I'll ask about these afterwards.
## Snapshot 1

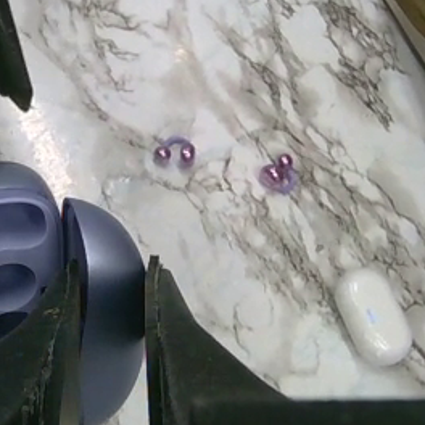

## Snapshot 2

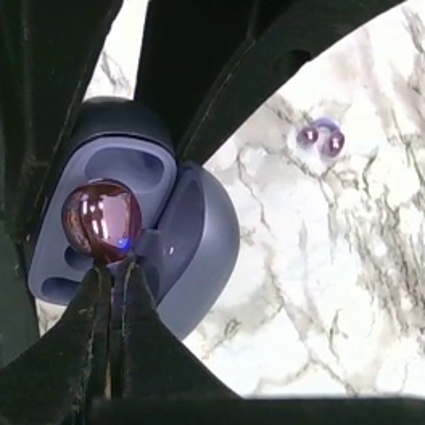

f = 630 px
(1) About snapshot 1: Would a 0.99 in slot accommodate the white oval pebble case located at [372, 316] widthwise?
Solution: no
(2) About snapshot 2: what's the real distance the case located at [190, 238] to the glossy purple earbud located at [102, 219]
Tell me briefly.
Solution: 0.8 in or so.
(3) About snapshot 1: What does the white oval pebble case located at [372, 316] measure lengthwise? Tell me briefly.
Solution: It's 2.6 in long.
